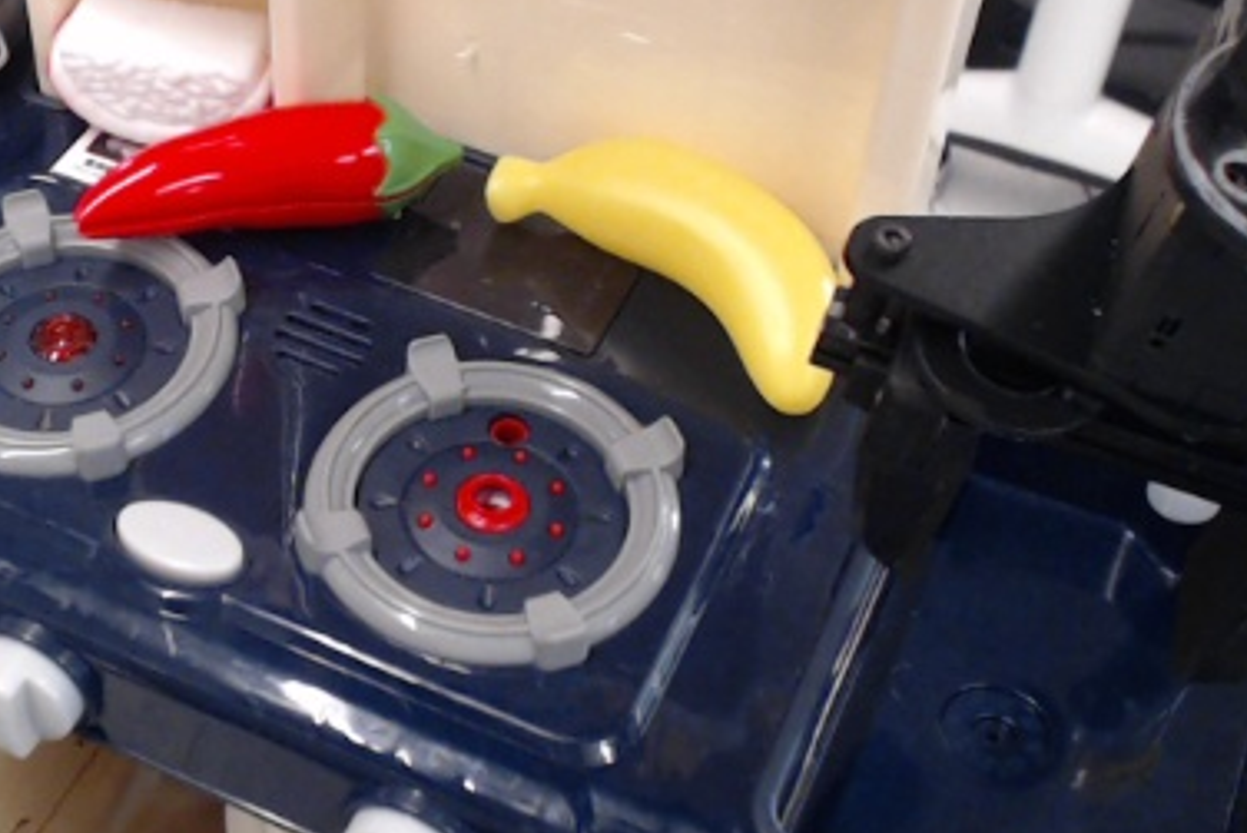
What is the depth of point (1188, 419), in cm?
28.6
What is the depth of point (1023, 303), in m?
0.296
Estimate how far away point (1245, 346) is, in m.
0.274
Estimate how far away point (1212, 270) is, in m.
0.265
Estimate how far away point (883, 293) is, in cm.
30.6
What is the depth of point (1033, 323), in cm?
29.4
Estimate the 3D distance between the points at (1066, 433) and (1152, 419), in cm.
2.4
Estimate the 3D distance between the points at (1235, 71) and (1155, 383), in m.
0.051
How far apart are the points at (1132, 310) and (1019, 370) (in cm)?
3.5
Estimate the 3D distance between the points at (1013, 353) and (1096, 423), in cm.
1.6
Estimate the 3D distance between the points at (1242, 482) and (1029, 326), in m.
0.045
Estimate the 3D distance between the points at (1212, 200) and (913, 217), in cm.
5.8
